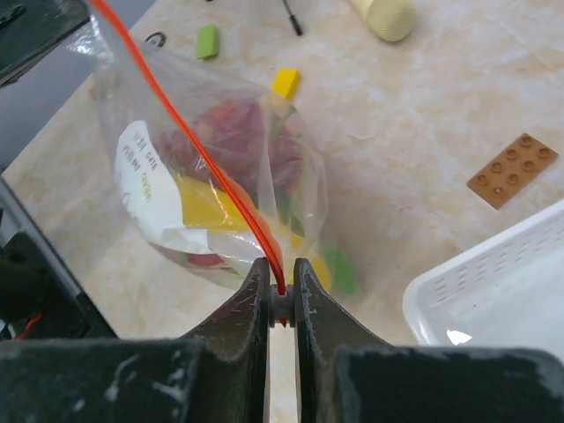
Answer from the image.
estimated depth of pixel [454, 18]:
0.392 m
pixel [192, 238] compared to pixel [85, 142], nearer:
pixel [192, 238]
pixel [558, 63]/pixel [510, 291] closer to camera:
pixel [510, 291]
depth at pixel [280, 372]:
0.319 m
